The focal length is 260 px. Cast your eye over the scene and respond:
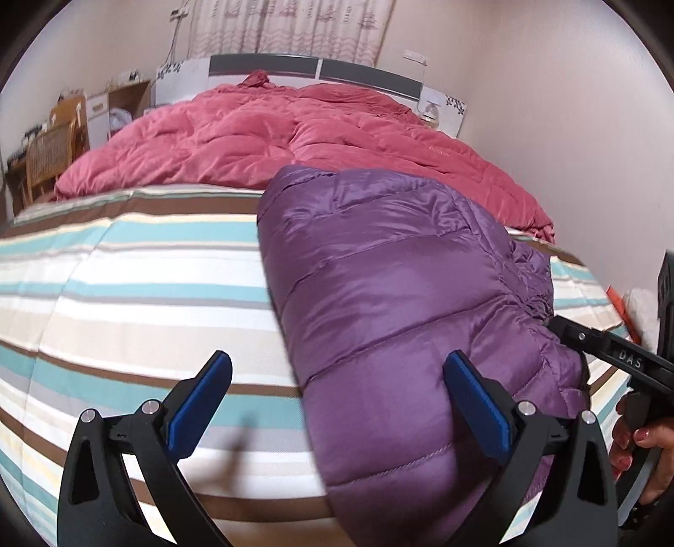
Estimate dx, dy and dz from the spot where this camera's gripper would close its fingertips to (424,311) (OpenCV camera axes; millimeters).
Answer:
(53, -17, 19)

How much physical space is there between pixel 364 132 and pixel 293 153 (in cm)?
34.6

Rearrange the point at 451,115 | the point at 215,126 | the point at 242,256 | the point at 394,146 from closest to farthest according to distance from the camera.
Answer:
the point at 242,256, the point at 215,126, the point at 394,146, the point at 451,115

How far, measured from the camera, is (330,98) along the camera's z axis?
59.27 inches

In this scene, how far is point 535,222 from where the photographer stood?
2.575ft

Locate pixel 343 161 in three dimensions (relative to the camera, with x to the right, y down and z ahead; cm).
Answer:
(1.5, -32.6, 64.1)

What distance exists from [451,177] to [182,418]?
101.1cm

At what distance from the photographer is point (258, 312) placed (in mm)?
230

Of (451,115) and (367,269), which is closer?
(367,269)

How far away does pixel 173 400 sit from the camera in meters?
0.07

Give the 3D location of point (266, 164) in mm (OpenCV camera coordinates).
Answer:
(-173, -287, 563)

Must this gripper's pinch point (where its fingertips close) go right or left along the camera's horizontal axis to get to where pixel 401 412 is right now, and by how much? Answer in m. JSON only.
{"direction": "right", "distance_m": 0.032}

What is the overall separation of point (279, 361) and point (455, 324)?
138mm

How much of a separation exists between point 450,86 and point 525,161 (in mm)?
1185

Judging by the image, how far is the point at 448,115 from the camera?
1979mm

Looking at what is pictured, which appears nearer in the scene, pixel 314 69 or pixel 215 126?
pixel 215 126

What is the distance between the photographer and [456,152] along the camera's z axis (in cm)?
105.2

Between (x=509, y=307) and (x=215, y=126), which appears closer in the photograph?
(x=509, y=307)

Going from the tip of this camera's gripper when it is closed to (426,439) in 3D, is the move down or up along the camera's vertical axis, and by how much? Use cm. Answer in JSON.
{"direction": "down", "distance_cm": 4.2}

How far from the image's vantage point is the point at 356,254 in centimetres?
18.7

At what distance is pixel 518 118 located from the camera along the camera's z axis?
1312 mm

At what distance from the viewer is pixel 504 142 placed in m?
1.51

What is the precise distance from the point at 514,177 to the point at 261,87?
199.7cm

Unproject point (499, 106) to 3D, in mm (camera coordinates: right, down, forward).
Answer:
(1355, -1480, 1471)

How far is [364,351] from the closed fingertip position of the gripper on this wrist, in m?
0.02

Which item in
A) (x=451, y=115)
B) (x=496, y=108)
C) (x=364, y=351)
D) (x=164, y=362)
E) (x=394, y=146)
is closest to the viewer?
(x=364, y=351)

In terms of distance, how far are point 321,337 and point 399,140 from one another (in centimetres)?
95.9
